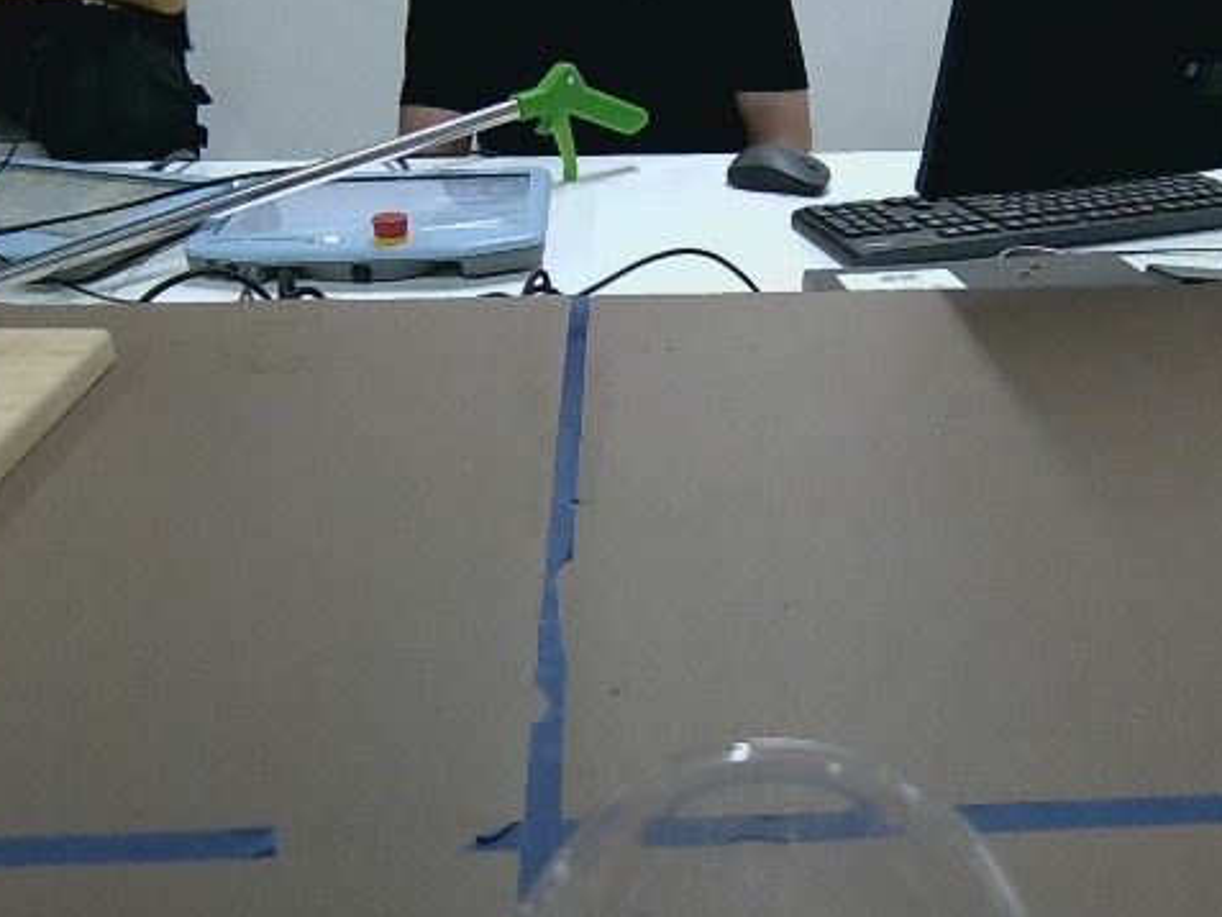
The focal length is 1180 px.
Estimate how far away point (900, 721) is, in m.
0.365
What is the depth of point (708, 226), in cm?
111.0
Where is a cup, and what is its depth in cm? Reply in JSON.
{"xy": [772, 895], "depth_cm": 30.5}
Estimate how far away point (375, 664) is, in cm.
38.8
